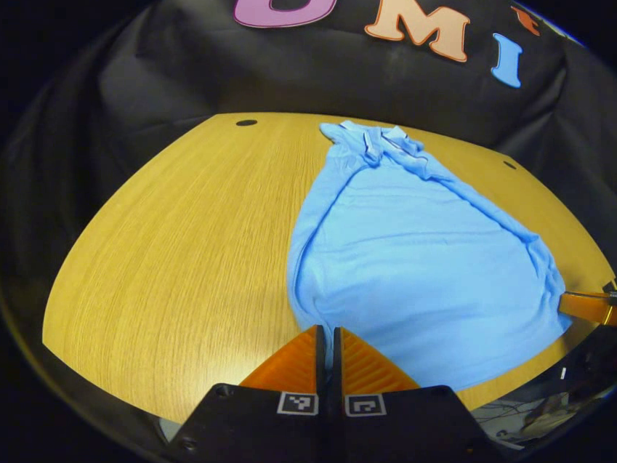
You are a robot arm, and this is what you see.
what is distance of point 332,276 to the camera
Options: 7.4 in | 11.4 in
7.4 in
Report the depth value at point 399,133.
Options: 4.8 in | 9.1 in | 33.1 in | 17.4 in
17.4 in
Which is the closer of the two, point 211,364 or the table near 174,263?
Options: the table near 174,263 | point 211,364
point 211,364
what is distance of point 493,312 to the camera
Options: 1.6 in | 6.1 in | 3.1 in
6.1 in
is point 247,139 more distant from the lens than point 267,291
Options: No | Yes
Yes
